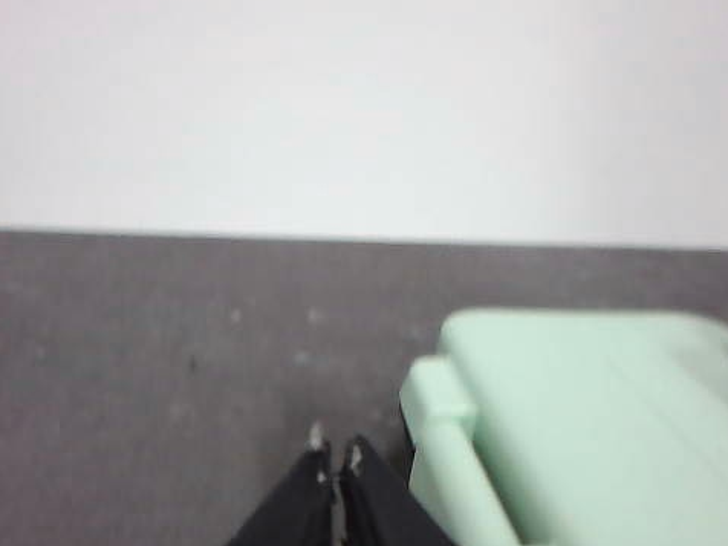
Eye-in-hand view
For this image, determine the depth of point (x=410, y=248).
Its depth is about 73.4 cm.
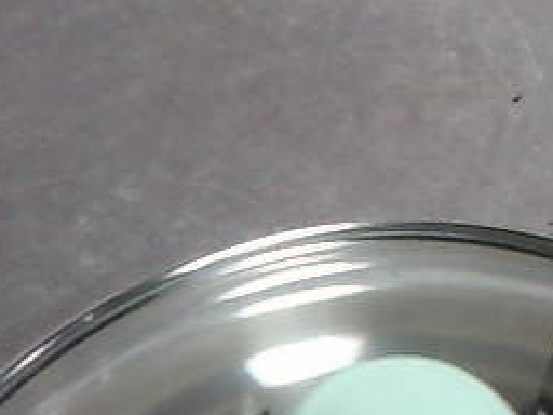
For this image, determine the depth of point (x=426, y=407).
Its depth is about 10.4 cm.
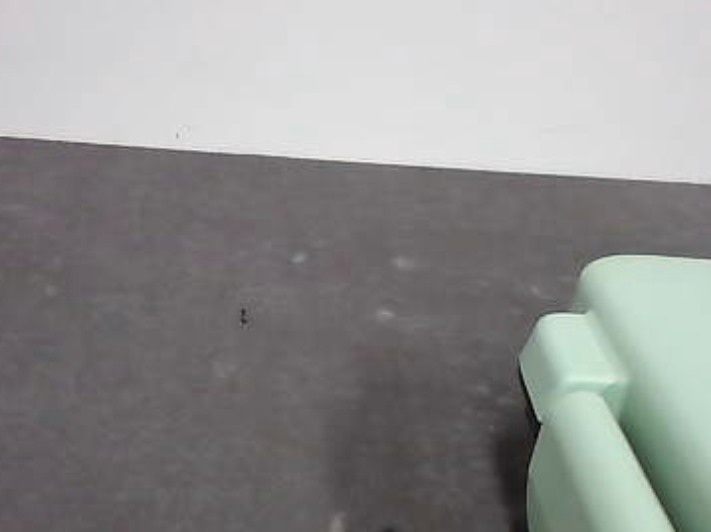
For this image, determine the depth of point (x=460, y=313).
Its depth is about 49.1 cm.
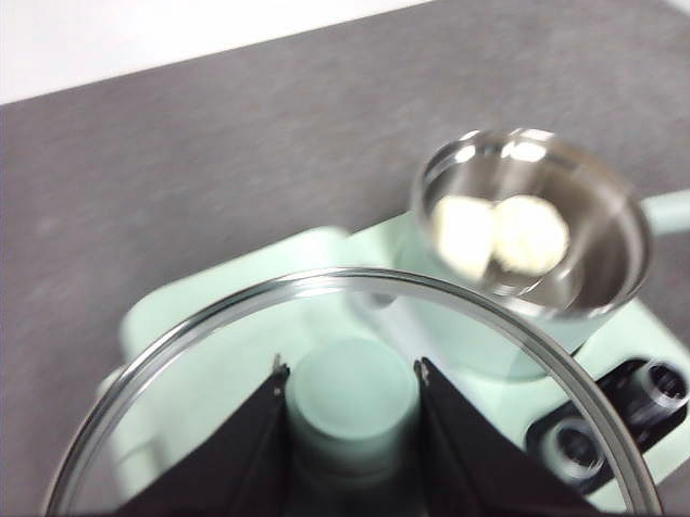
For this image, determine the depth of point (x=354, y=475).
Its depth is about 9.5 cm.
